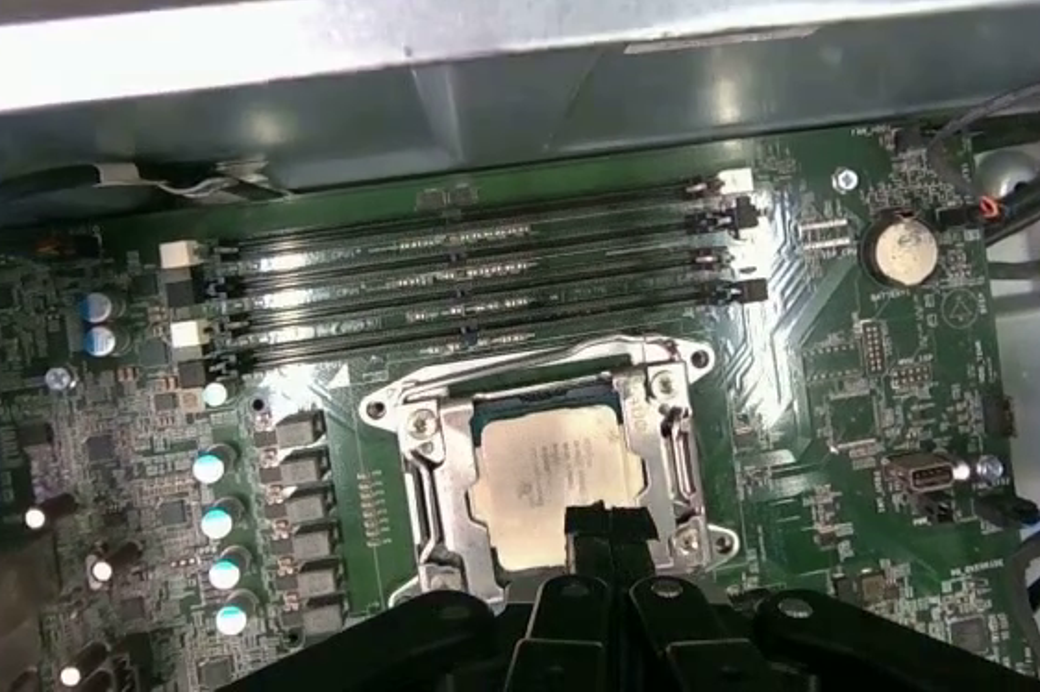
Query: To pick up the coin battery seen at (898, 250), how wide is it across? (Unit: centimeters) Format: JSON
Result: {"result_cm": 2.4}
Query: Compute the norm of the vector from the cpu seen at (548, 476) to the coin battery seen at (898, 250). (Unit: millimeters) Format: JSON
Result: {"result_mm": 124}
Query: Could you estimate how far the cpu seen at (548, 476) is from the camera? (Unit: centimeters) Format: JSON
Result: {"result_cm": 20.6}
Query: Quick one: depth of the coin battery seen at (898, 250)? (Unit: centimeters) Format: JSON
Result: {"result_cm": 22.0}
